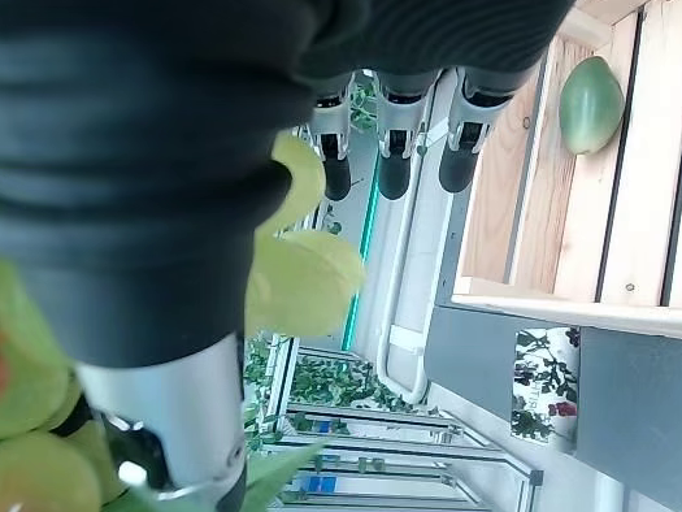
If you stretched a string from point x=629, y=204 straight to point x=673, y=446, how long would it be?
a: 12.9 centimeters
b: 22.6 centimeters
b
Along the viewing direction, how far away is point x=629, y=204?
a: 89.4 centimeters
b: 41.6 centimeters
b
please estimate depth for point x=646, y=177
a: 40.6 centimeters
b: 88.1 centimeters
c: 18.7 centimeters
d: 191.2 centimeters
a
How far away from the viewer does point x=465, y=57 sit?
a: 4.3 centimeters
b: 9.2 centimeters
b
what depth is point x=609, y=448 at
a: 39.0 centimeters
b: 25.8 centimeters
a
